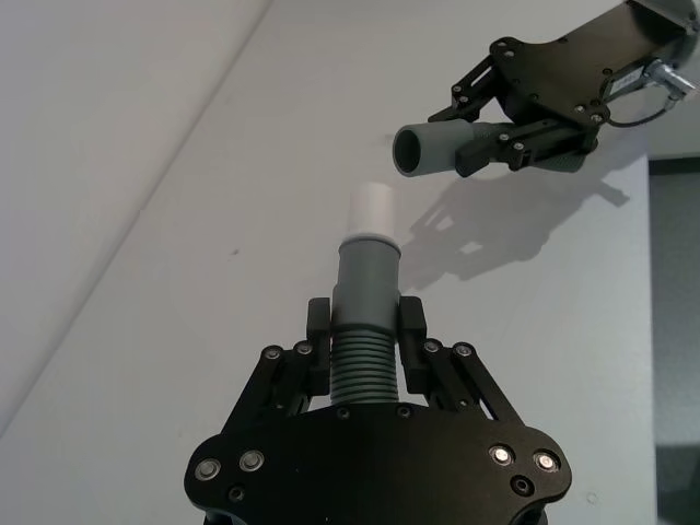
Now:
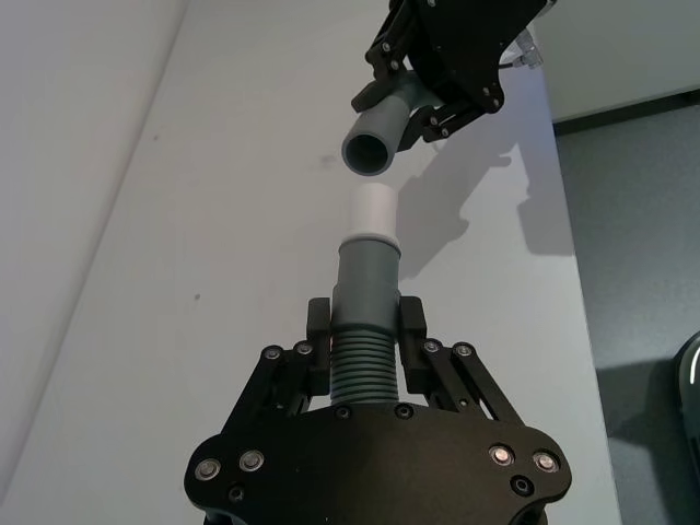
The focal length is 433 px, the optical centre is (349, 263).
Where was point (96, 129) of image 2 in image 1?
[175, 80]
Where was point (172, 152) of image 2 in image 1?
[241, 113]
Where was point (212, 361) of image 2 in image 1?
[238, 316]
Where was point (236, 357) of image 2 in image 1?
[263, 316]
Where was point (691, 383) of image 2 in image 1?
out of view
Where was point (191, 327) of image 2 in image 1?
[225, 280]
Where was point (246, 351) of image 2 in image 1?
[274, 312]
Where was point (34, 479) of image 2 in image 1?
[51, 397]
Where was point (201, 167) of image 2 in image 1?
[266, 130]
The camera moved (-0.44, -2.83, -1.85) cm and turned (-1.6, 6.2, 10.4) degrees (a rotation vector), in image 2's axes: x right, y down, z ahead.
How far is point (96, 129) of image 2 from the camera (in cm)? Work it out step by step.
Match in image 1: (175, 80)
Lens distortion: small
With the camera's turn undone = (175, 80) rotated by (1.6, -6.2, -10.4) degrees = (81, 96)
Parallax in y = 96 - 129 = -33 px
Pixels from centre = 96 - 263 = -167 px
Depth = (focal length · move down - pixels from centre · move ahead) / parallax = (433 · (-2.83) - (-167) · (-1.85)) / (-33) = (-1225.39 - 308.95) / (-33) = -1534.34 / (-33) = 46.5 cm
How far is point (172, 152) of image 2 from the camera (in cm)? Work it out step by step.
Match in image 1: (241, 113)
Lens distortion: small
With the camera's turn undone = (241, 113) rotated by (1.6, -6.2, -10.4) degrees = (160, 121)
Parallax in y = 121 - 152 = -31 px
Pixels from centre = 121 - 263 = -142 px
Depth = (focal length · move down - pixels from centre · move ahead) / parallax = (433 · (-2.83) - (-142) · (-1.85)) / (-31) = (-1225.39 - 262.7) / (-31) = -1488.09 / (-31) = 48.0 cm
